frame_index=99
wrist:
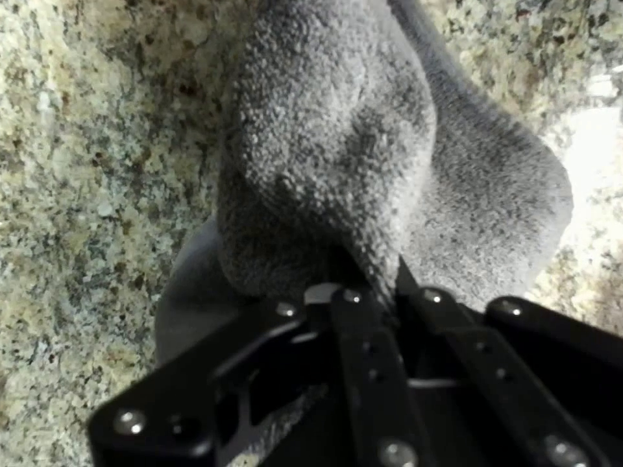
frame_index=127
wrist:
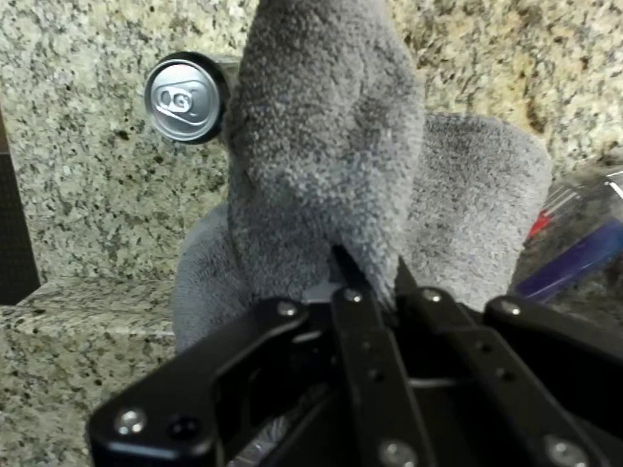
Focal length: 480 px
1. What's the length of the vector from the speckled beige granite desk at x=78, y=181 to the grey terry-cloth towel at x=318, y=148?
about 0.411 m
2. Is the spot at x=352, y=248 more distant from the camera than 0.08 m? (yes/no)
yes
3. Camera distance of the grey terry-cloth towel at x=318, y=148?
about 0.156 m
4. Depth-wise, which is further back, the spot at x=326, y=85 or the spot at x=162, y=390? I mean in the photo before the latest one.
the spot at x=326, y=85
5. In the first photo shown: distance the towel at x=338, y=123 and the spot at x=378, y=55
about 0.028 m
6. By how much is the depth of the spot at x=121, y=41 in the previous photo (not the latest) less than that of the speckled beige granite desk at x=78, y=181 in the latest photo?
0.205 m
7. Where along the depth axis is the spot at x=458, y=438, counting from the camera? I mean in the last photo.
about 0.085 m
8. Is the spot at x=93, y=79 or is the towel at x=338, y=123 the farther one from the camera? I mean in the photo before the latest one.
the spot at x=93, y=79
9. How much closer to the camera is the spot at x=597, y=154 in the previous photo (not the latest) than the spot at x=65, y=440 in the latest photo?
0.139 m
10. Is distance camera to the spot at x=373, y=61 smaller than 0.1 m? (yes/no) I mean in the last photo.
no
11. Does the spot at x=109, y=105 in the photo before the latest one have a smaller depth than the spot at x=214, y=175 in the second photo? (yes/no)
yes
